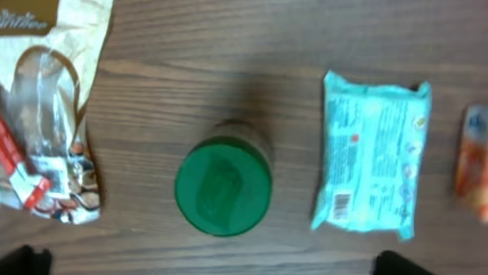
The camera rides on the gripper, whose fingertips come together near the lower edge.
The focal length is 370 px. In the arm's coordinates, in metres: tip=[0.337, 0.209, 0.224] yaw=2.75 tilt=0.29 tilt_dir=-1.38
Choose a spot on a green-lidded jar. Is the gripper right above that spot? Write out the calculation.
Green-lidded jar: pixel (225, 172)
Where the gripper would land: (250, 135)
Error right in the image: about -0.014 m
Error up in the image: about -0.021 m
Image right, in the arm's axes = (cos(yaw), sin(yaw)) = (cos(2.75), sin(2.75)) = (-0.924, 0.382)
Image up, in the arm's axes = (-sin(yaw), cos(yaw)) = (-0.382, -0.924)
Move = error right * image right + error up * image up = -0.014 * (-0.924, 0.382) + (-0.021) * (-0.382, -0.924) = (0.021, 0.014) m
Target = tip + move = (0.337, 0.209) + (0.021, 0.014) = (0.358, 0.223) m
Distance to move = sqrt(0.021^2 + 0.014^2) = 0.025 m
Lined up (within 0.02 m)? 0.025 >= 0.02, so no
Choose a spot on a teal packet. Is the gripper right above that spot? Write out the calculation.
Teal packet: pixel (376, 115)
Where the gripper would land: (250, 135)
Error right in the image: about 0.092 m
Error up in the image: about 0.013 m
Image right, in the arm's axes = (cos(yaw), sin(yaw)) = (cos(2.75), sin(2.75)) = (-0.924, 0.382)
Image up, in the arm's axes = (-sin(yaw), cos(yaw)) = (-0.382, -0.924)
Move = error right * image right + error up * image up = 0.092 * (-0.924, 0.382) + 0.013 * (-0.382, -0.924) = (-0.090, 0.023) m
Target = tip + move = (0.337, 0.209) + (-0.090, 0.023) = (0.247, 0.232) m
Distance to move = sqrt((-0.090)^2 + 0.023^2) = 0.093 m
Lined up (within 0.02 m)? 0.093 >= 0.02, so no
